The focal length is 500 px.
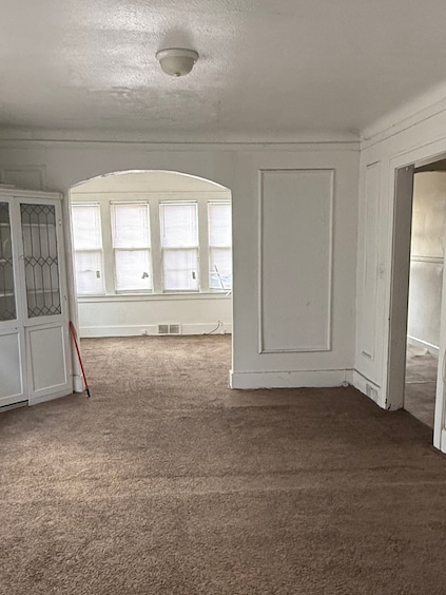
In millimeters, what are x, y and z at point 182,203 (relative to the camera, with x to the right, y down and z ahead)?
(-682, -1565, 8426)

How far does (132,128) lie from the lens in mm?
4804

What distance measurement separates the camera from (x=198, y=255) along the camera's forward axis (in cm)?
852

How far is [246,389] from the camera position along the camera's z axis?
207 inches

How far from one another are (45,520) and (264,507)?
1.26m

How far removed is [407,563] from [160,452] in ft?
6.14

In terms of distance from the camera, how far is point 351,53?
118 inches

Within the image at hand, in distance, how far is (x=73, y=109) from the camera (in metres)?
4.12

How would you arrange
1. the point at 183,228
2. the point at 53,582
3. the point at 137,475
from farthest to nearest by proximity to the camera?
the point at 183,228, the point at 137,475, the point at 53,582

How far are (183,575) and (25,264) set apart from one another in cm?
342

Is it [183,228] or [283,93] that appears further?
[183,228]

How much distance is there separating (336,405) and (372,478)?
1484 millimetres

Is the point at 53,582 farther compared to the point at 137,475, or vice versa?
the point at 137,475

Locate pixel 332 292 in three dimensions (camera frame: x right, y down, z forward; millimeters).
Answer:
(1144, -40, 5330)

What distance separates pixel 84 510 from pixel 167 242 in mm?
6022

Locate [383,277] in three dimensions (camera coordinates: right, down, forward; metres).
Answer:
(1.45, -0.17, 4.66)

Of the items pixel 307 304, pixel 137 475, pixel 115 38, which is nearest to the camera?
pixel 115 38

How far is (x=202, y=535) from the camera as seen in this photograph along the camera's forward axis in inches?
102

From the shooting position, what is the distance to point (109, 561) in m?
2.36

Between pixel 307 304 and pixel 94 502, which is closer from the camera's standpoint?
pixel 94 502

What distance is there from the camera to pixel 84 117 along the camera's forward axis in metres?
4.39

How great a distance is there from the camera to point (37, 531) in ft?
8.58

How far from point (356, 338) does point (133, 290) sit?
13.9 ft
